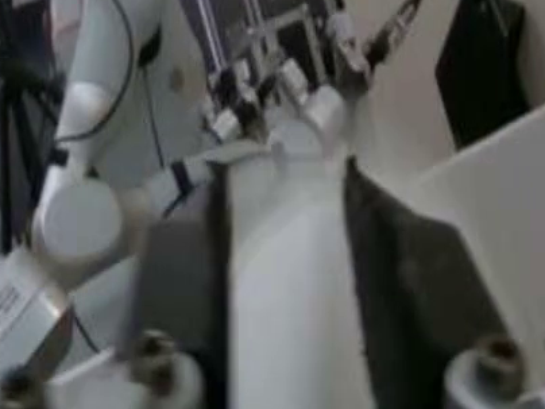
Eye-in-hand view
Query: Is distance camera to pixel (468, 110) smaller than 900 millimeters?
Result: No
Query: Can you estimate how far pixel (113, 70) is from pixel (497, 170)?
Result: Around 492 millimeters
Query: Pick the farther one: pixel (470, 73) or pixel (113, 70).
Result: Pixel (470, 73)
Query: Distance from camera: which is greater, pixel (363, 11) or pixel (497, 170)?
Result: Pixel (363, 11)
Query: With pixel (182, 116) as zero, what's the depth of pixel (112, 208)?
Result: Around -261 millimeters
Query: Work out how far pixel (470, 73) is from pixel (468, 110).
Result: Around 63 millimeters
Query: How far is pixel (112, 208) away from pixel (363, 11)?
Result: Around 1161 millimeters
